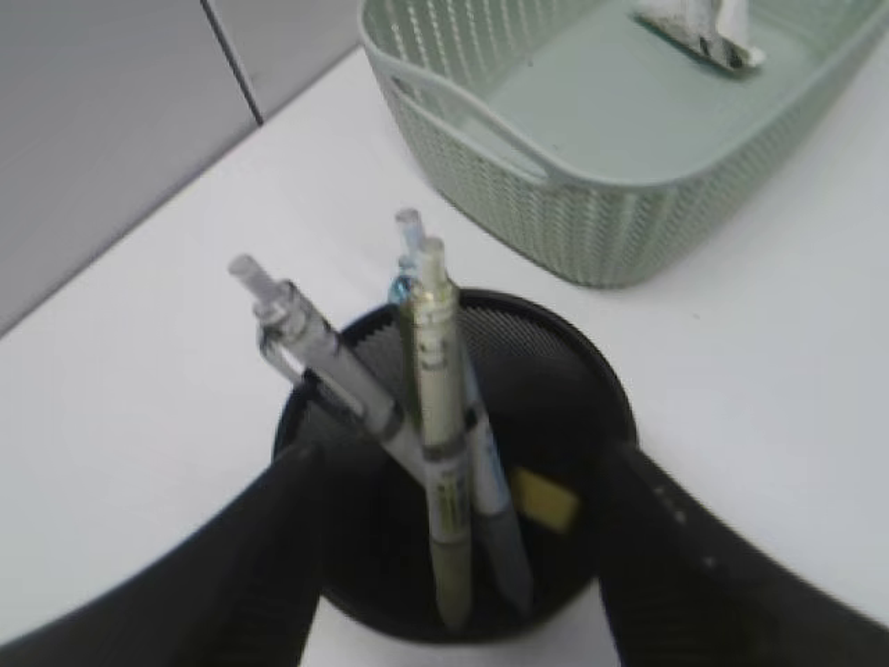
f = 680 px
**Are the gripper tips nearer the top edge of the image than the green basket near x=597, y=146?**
no

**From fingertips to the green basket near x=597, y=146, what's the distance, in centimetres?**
24.8

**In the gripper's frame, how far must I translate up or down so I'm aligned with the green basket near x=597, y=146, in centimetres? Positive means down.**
-3.0

